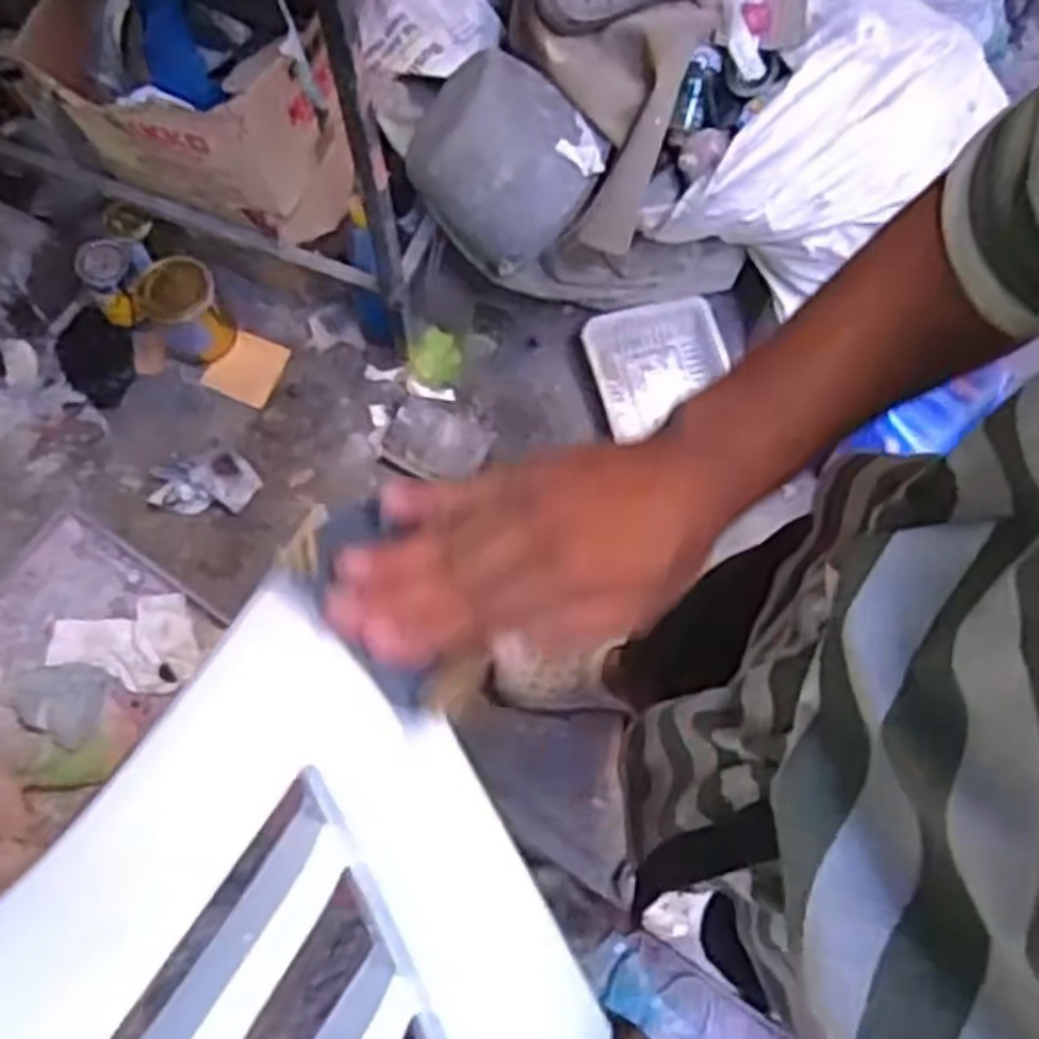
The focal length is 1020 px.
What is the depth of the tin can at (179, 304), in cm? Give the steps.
Edge pixels: (161, 258), (208, 365)
True span ≈ 17.0 cm
Apparent span = √((208 - 161)² + (365 - 258)²) = 117 px
Distance = focal length × true span / apparent span = 1020 × 17.0 / 117 = 148.2 cm
